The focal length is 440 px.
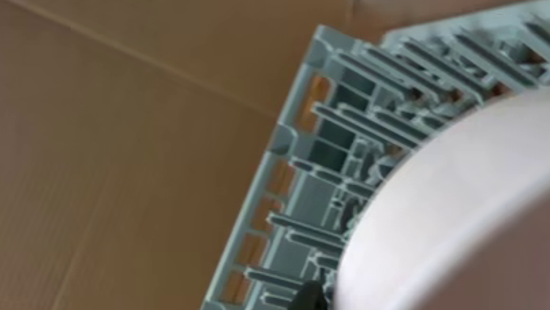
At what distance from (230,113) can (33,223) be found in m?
0.27

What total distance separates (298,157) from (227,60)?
0.783 ft

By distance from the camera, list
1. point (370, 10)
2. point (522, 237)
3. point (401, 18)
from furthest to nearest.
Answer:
1. point (370, 10)
2. point (401, 18)
3. point (522, 237)

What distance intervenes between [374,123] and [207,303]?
0.783ft

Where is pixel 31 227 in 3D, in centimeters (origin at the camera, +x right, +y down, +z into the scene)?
(-28.8, 8.7, 57.1)

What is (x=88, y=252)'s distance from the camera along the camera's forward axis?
1.945ft

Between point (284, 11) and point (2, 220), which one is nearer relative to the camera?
point (2, 220)

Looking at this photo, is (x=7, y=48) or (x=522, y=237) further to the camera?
(x=7, y=48)

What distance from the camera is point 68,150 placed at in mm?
573

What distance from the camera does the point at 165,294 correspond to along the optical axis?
2.058 ft

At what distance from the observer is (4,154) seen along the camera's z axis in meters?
0.55

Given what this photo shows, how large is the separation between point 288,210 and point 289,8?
326mm

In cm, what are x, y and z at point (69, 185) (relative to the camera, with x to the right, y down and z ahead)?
(-24.8, 3.7, 57.8)

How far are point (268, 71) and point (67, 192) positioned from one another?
30.0 cm

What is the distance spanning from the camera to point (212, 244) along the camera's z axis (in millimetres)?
639

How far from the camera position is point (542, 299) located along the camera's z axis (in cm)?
11.1

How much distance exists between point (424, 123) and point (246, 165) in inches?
13.17

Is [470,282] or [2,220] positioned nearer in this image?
[470,282]

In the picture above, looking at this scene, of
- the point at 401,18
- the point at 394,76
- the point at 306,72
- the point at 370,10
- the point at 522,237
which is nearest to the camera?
the point at 522,237

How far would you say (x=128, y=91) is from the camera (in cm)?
58.5

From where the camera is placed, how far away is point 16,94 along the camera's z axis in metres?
0.55

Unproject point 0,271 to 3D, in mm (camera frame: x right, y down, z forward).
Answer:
(-320, 137, 567)

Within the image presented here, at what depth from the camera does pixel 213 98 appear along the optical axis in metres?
0.62
